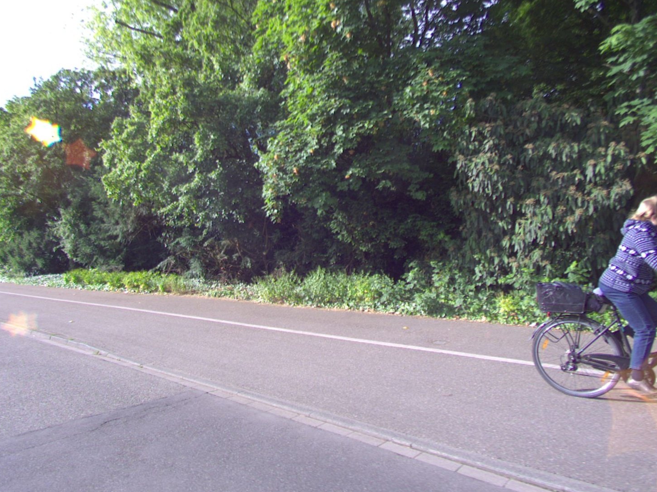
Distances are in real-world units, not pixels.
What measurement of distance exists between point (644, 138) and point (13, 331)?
1276 cm

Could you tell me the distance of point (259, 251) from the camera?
1380 cm

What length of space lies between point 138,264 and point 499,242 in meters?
15.3

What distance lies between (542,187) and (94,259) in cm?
1722

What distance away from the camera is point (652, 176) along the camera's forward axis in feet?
28.3

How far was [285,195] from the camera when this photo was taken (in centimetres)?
903

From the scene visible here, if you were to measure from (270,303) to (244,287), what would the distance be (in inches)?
183

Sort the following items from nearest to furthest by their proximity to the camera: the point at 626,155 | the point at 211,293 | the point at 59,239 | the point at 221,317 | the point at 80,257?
1. the point at 626,155
2. the point at 221,317
3. the point at 211,293
4. the point at 80,257
5. the point at 59,239

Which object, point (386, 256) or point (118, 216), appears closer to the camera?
point (386, 256)

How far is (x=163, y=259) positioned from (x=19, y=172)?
9157mm

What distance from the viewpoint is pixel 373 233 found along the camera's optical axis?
32.9ft

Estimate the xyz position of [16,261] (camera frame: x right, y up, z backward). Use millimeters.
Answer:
(-16795, -823, -22733)

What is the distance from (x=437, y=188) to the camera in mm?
10219

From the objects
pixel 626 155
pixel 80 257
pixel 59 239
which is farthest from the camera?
pixel 59 239

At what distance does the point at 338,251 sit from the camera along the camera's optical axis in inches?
436

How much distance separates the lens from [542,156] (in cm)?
779

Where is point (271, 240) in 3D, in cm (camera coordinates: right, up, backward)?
(-172, 16, -1333)

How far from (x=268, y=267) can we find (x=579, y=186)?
8825 millimetres

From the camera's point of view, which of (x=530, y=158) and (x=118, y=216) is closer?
(x=530, y=158)

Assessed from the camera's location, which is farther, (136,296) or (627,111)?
(136,296)

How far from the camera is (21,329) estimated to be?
9667mm

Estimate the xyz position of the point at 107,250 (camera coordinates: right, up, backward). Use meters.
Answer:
(-8.58, -0.17, -16.72)

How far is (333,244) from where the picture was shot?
12221mm
